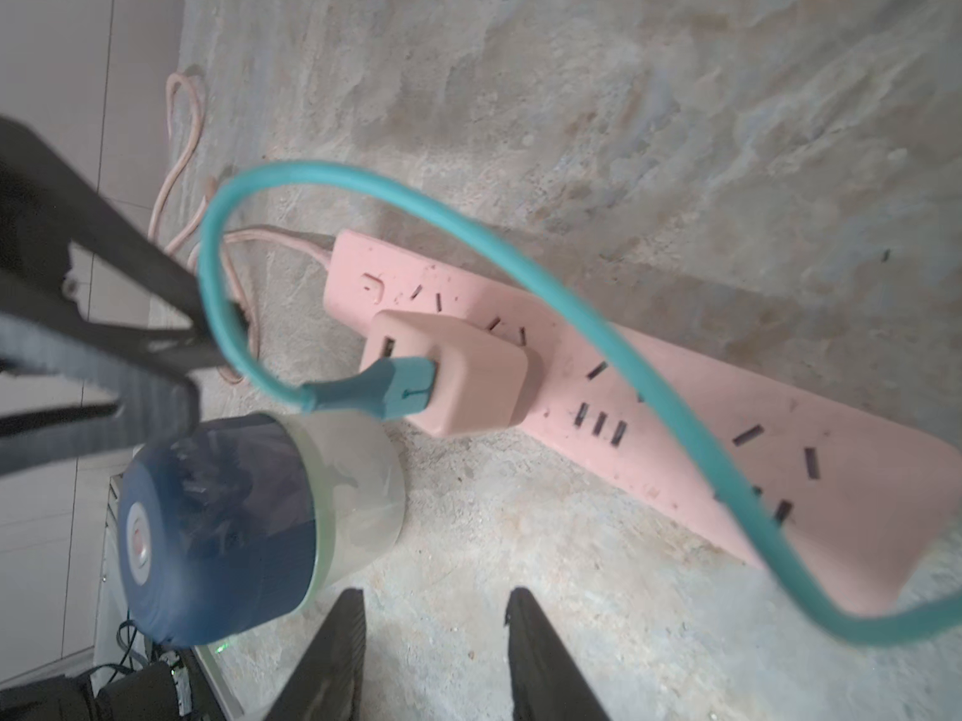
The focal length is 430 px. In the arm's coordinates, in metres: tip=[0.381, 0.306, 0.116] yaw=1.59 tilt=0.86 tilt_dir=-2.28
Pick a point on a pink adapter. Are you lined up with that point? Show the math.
Pink adapter: pixel (859, 482)
Spot straight below the gripper: (597, 514)
Gap right in the image: about 0.074 m
Gap up in the image: about 0.026 m
Image right, in the arm's axes = (cos(yaw), sin(yaw)) = (cos(1.59), sin(1.59)) = (-0.019, 1.000)
Image up, in the arm's axes = (-sin(yaw), cos(yaw)) = (-1.000, -0.019)
Move = gap right * image right + gap up * image up = 0.074 * (-0.019, 1.000) + 0.026 * (-1.000, -0.019) = (-0.027, 0.074) m
Goal = tip + move = (0.381, 0.306) + (-0.027, 0.074) = (0.354, 0.380) m
Length of the move = sqrt((-0.027)^2 + 0.074^2) = 0.079 m
Lined up (within 0.02 m)? 0.079 >= 0.02, so no
